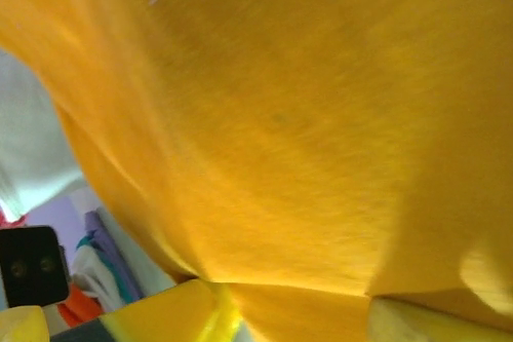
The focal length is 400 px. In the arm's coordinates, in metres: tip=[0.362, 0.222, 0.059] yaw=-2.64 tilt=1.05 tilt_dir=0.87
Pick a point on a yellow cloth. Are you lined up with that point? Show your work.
Yellow cloth: at (300, 103)
Going straight down, the gripper lands at: (295, 267)
Error right in the image: about -0.012 m
Error up in the image: about 0.043 m
Image right, in the arm's axes = (cos(yaw), sin(yaw)) = (cos(-2.64), sin(-2.64)) = (-0.877, -0.481)
Image up, in the arm's axes = (-sin(yaw), cos(yaw)) = (0.481, -0.877)
Move = error right * image right + error up * image up = -0.012 * (-0.877, -0.481) + 0.043 * (0.481, -0.877) = (0.031, -0.032) m
New position = tip + move = (0.362, 0.222) + (0.031, -0.032) = (0.393, 0.190) m
Distance to move = sqrt(0.031^2 + (-0.032)^2) = 0.045 m
Lined up (within 0.02 m)? 0.045 >= 0.02, so no
